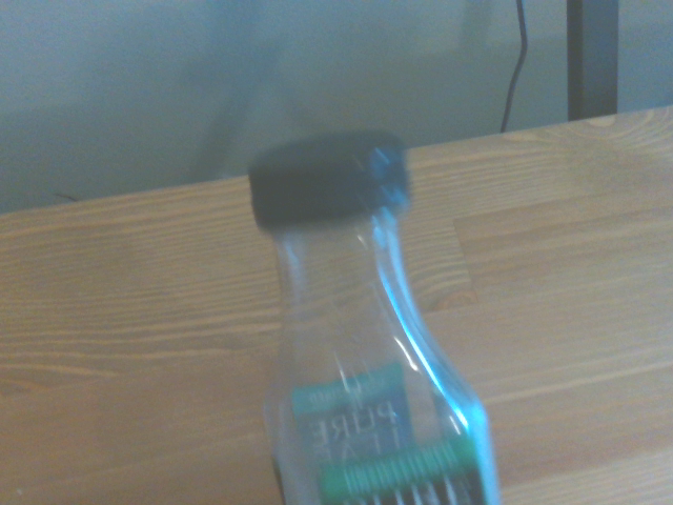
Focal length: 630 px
Input: How far back from the lens is pixel (81, 316)? I need it in centimeters.
Output: 29.8 cm
Input: Could you estimate how far pixel (116, 374) is from the camera? I need it in centimeters.
Output: 29.0 cm
Input: Taking depth into account, what's the distance between pixel (654, 259) and pixel (605, 409)? I need it in centimeters.
Output: 8.5 cm
Input: Find the distance between pixel (142, 350) and the camera. I need it in centimeters.
Output: 29.4 cm
Input: How far into the scene is pixel (230, 259), counting from the camera? I need it in centimeters.
Output: 31.3 cm
Input: From this vantage point, how far off is pixel (123, 200)? I need it in centimeters.
Output: 32.0 cm
